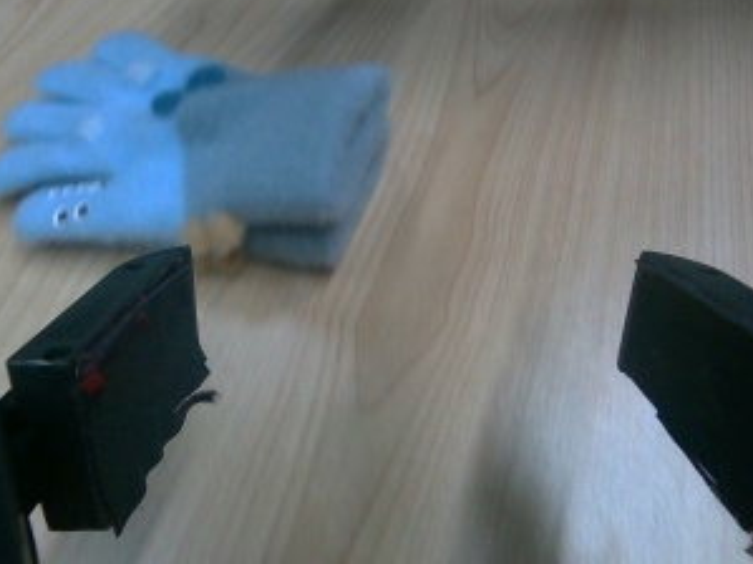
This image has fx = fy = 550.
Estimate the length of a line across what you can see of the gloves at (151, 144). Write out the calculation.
True size ≈ 13.2 cm
Endpoints: (3, 131), (381, 165)
Size in the image = √((381 − 3)² + (165 − 131)²) = 380 px
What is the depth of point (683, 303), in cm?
8.2
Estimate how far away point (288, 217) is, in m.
0.147
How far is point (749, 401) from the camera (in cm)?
7.1
